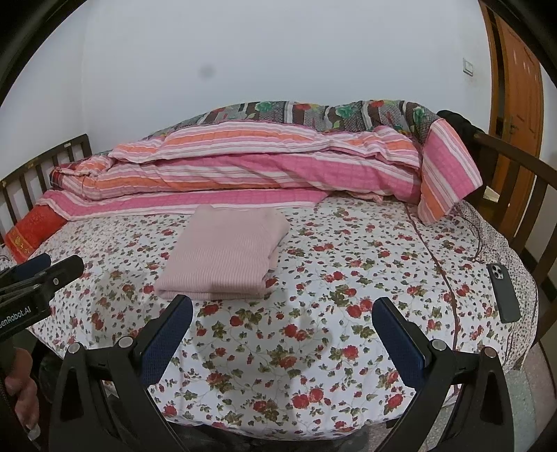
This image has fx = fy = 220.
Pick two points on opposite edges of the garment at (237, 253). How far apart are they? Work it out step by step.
Real span ≈ 19.7 cm
Opposite edges: (171, 251), (278, 255)
Apparent span = √((278 - 171)² + (255 - 251)²) = 107 px
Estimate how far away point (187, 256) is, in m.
0.336
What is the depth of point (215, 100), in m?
0.693
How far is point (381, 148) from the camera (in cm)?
54.4
